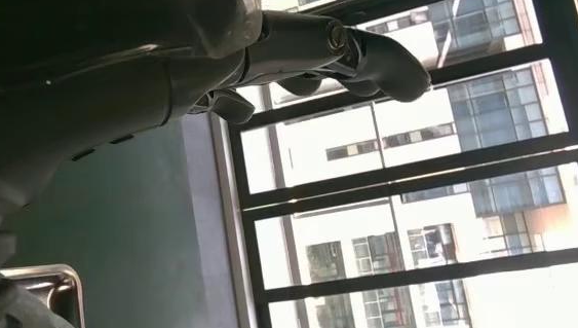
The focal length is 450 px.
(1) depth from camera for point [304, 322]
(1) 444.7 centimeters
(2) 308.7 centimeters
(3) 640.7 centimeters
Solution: 2
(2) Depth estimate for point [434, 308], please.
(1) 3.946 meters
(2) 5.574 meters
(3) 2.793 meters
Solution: 3
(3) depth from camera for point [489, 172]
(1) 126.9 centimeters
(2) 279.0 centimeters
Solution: 2
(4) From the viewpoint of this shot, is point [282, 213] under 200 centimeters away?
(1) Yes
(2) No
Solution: 2
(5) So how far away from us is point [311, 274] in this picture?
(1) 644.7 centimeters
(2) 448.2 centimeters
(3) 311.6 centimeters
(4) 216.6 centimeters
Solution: 3
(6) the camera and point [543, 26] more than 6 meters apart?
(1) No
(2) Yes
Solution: 1
